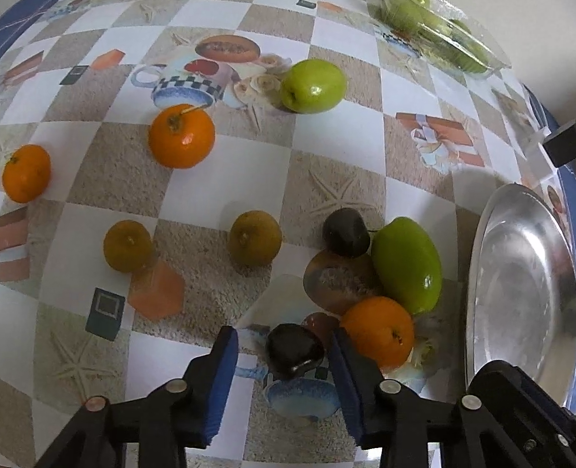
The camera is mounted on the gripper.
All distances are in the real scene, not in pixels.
<question>Distance between the spot at (294, 46) and the spot at (471, 330) please
Roughly is fine.</question>
<answer>Roughly 25 centimeters.</answer>
<question>Distance between the spot at (91, 326) and the spot at (91, 379) please
Roughly is fine.</question>
<answer>Roughly 3 centimeters.</answer>
<question>Distance between the spot at (121, 60) and the spot at (225, 362) please
Roughly is fine.</question>
<answer>Roughly 24 centimeters.</answer>
<question>Which one is more distant from the lens: the spot at (225, 362) or the spot at (360, 428)?</question>
<answer>The spot at (225, 362).</answer>
<question>Depth check: which is nearer the camera, the spot at (121, 60) or the spot at (91, 326)?</question>
<answer>The spot at (91, 326).</answer>
<question>Depth check: which is nearer the camera, the spot at (471, 330) or the spot at (294, 46)?</question>
<answer>The spot at (471, 330).</answer>
<question>Tell me if the spot at (91, 379) is nearer to the camera than 20 centimeters. Write 1 for yes and 0 for no.</question>
<answer>1</answer>
